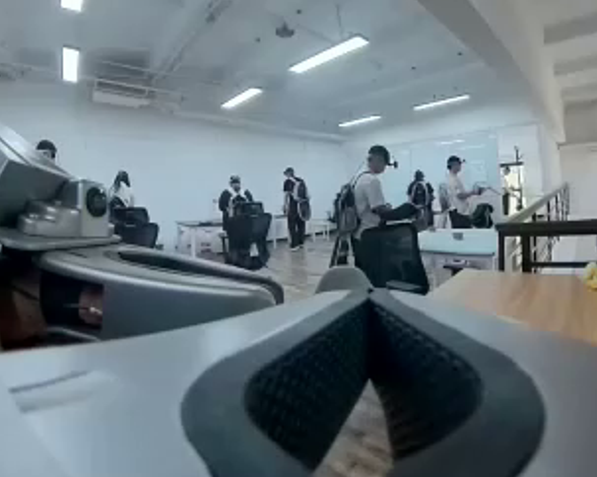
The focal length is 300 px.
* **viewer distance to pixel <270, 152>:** 5.82 m
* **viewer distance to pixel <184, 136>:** 5.02 m
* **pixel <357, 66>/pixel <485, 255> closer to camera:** pixel <485, 255>
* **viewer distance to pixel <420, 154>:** 5.36 m
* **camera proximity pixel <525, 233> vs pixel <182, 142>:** pixel <525, 233>
